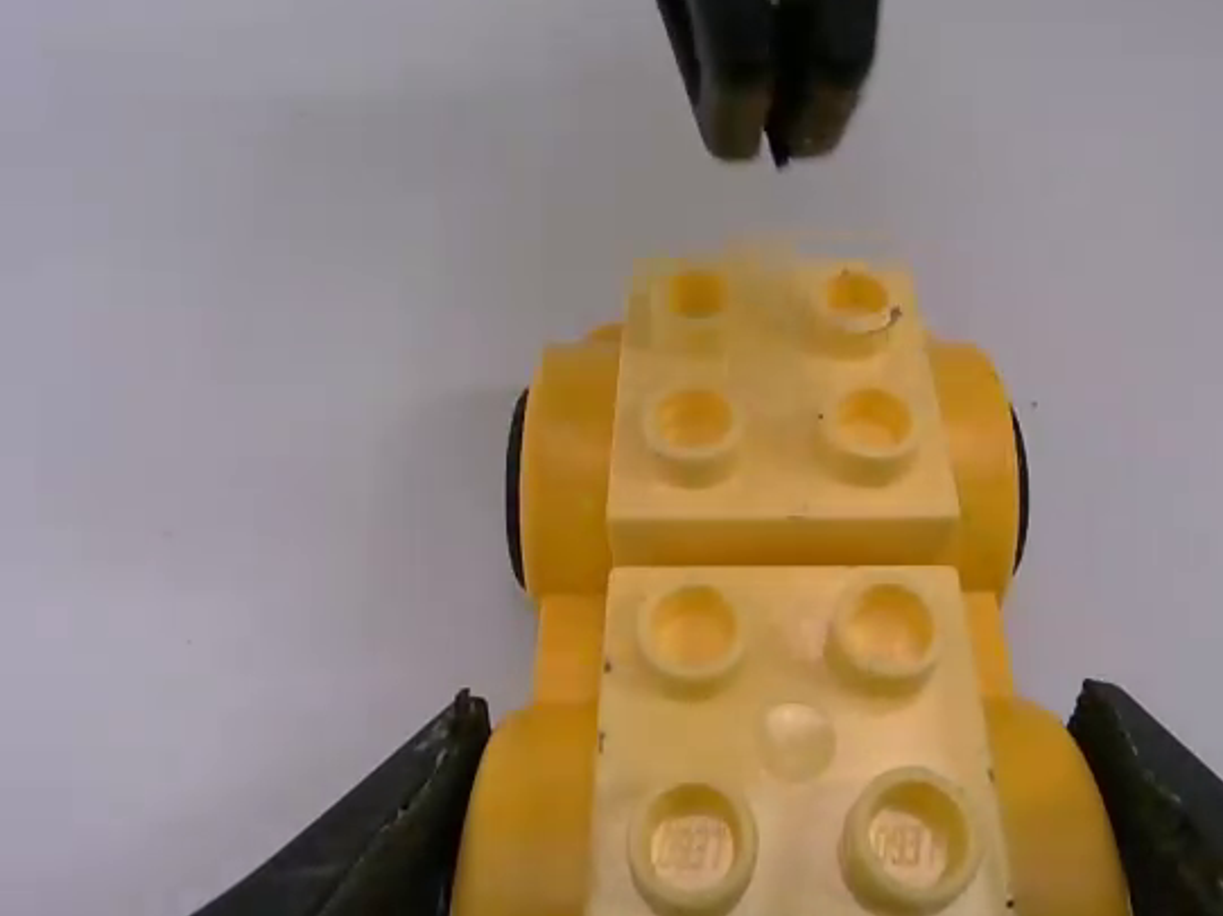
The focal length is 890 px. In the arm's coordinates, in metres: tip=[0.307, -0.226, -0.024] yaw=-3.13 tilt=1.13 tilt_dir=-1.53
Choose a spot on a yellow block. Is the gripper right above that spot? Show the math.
Yellow block: pixel (796, 806)
Going straight down, the gripper lands at: (747, 749)
Error right in the image: about 0.005 m
Error up in the image: about -0.012 m
Image right, in the arm's axes = (cos(yaw), sin(yaw)) = (cos(-3.13), sin(-3.13)) = (-1.000, -0.012)
Image up, in the arm's axes = (-sin(yaw), cos(yaw)) = (0.012, -1.000)
Move = error right * image right + error up * image up = 0.005 * (-1.000, -0.012) + (-0.012) * (0.012, -1.000) = (-0.005, 0.012) m
Goal = tip + move = (0.307, -0.226) + (-0.005, 0.012) = (0.302, -0.214) m
Length of the move = sqrt((-0.005)^2 + 0.012^2) = 0.013 m
Lined up (within 0.02 m)? 0.013 < 0.02, so yes
